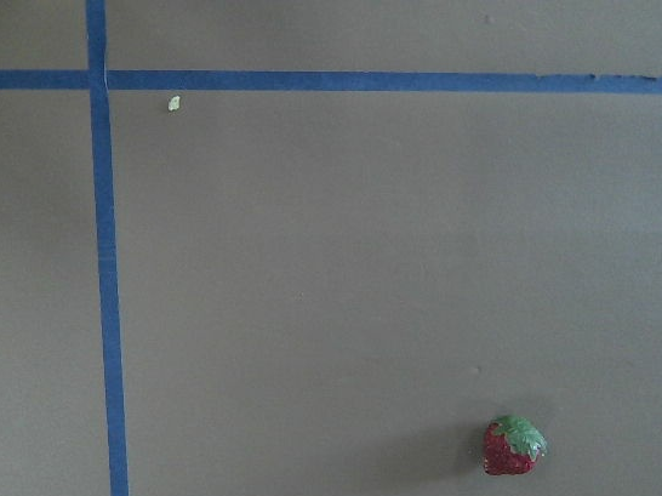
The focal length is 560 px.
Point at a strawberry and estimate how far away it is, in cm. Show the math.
Position in the image: (514, 443)
Edges: (484, 445), (546, 445)
Size in the image = 546 - 484 = 62 px
Physical size ≈ 3.3 cm
Depth = focal length × physical size / size in the image = 560 × 3.3 / 62 = 29.8 cm
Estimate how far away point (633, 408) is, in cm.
33.3
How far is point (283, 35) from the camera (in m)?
0.293
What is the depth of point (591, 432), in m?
0.333
